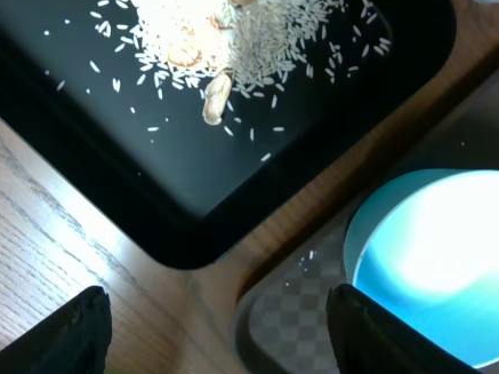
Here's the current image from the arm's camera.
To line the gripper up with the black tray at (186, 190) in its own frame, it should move 0.02 m left and 0.04 m down.
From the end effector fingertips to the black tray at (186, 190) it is 0.13 m.
